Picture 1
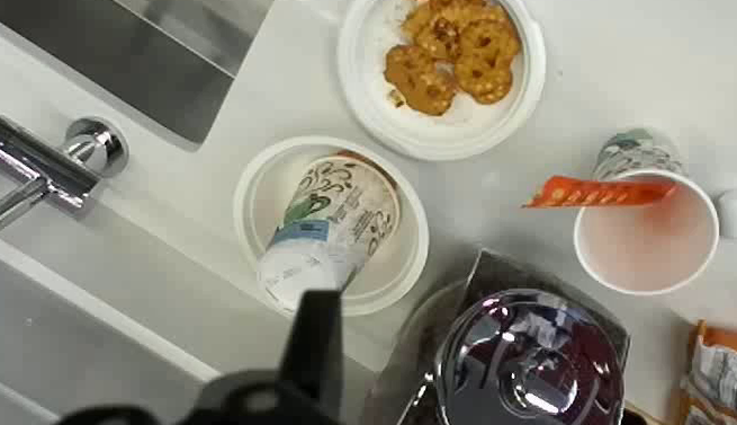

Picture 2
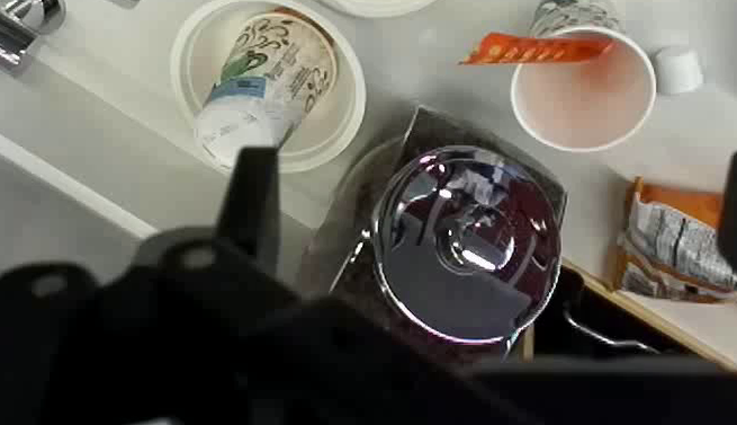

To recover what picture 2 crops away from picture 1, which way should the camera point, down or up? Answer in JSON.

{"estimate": "up"}

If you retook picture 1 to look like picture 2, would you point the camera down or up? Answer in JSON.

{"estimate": "down"}

